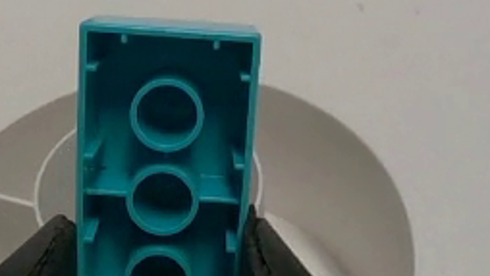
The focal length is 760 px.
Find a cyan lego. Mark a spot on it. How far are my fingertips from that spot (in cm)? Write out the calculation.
Where the fingertips would meet: pixel (159, 236), depth ≈ 14.9 cm
Cyan lego: pixel (166, 87), depth ≈ 13.4 cm
Forward = object depth − fingertip depth = 13.4 − 14.9 = -1.5 cm
Right of the fingertips ≈ 0.2 cm
Down from the fingertips ≈ -2.8 cm
Distance = √(forward² + right² + down²) = √((-1.5)² + 0.2² + (-2.8)²) = 3.2 cm
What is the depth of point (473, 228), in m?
0.329
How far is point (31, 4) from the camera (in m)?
0.471
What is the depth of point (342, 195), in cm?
25.2
